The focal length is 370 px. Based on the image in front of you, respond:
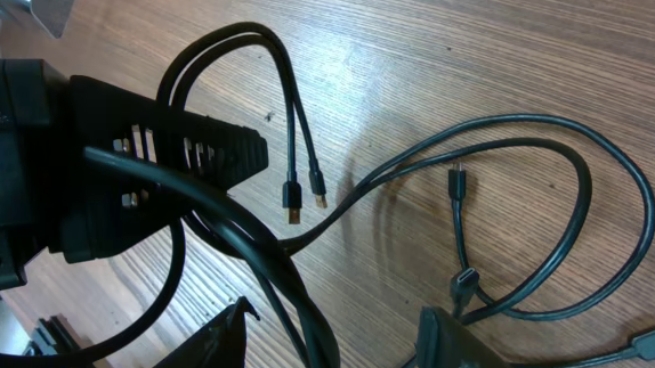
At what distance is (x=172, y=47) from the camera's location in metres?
0.430

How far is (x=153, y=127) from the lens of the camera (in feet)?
0.483

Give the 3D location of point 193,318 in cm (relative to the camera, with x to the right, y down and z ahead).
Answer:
(-13.6, 13.7, 37.7)

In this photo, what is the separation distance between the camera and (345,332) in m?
0.302

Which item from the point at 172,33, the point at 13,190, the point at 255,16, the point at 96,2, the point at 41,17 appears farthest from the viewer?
the point at 96,2

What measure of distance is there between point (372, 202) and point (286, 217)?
3.26 inches

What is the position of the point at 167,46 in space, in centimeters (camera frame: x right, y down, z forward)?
(-18.6, -16.1, 43.4)

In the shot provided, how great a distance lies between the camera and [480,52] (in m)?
0.276

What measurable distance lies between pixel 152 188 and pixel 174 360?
97 mm

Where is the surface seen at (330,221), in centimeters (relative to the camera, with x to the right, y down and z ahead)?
(0.3, 3.2, 31.2)

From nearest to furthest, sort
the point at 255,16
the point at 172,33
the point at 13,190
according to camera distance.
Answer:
the point at 13,190 < the point at 255,16 < the point at 172,33

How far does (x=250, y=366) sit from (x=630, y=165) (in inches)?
13.30

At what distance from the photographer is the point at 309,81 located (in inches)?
13.43

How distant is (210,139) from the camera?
0.163 metres

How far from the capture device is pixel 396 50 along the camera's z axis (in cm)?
30.7

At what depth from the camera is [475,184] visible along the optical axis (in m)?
0.268

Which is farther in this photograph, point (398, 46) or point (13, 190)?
point (398, 46)

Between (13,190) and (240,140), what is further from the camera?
(240,140)

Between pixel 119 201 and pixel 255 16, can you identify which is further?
pixel 255 16

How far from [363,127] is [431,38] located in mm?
89

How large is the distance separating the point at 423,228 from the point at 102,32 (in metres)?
0.489

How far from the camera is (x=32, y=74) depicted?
4.26 inches

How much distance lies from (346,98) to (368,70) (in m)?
0.030
